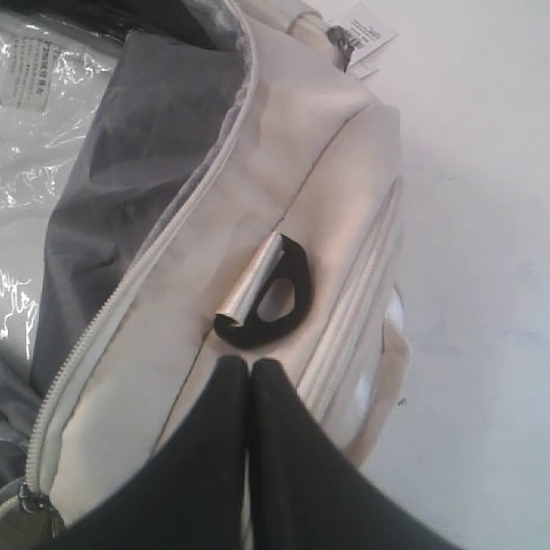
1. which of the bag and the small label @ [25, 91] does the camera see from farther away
small label
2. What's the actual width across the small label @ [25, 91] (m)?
0.028
